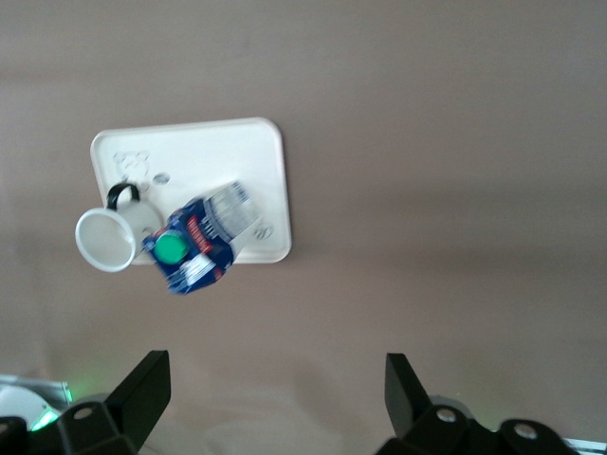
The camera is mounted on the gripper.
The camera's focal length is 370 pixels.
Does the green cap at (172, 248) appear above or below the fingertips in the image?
above
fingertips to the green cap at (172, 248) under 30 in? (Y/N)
Y
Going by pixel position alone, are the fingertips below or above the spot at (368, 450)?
above
